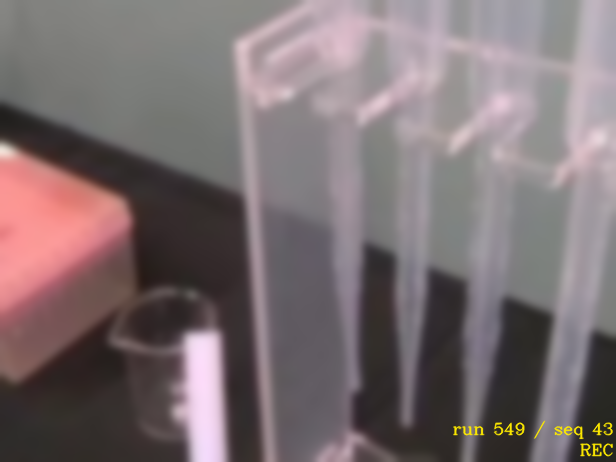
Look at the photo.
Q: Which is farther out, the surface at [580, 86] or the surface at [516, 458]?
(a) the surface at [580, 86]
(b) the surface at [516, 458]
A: b
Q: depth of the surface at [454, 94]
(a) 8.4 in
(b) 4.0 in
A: a
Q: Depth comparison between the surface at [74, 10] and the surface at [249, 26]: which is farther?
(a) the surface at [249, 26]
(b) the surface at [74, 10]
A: b
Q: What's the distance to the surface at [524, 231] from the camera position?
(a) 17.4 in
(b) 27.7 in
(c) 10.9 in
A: b
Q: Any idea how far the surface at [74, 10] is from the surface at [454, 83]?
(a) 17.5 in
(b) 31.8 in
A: b
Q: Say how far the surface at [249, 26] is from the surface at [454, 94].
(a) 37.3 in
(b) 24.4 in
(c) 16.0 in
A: b
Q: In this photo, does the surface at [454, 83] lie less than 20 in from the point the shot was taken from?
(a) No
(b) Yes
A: b
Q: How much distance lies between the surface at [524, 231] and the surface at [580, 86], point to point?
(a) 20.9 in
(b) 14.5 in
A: a
